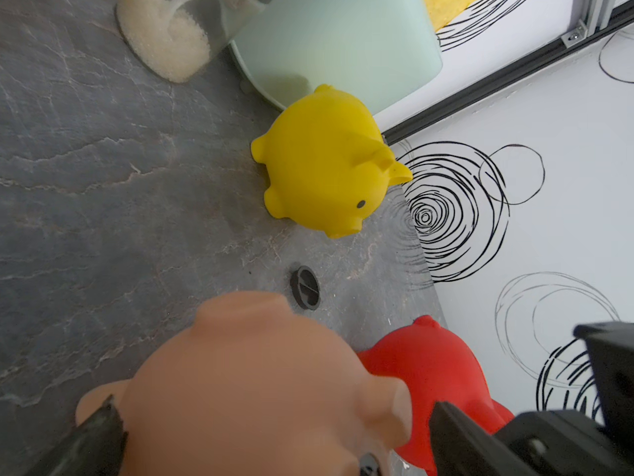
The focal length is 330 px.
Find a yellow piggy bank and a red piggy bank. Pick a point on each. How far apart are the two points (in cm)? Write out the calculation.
Yellow piggy bank: at (332, 164), depth ≈ 25.4 cm
Red piggy bank: at (421, 354), depth ≈ 29.1 cm
Difference across the image ≈ 17.1 cm
Depth difference = 29.1 - 25.4 = 3.7 cm
Distance = √(difference across the image² + depth difference²) = √(17.1² + 3.7²) = 17.5 cm
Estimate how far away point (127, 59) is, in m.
0.221
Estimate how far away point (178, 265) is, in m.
0.200
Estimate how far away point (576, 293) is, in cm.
62.7
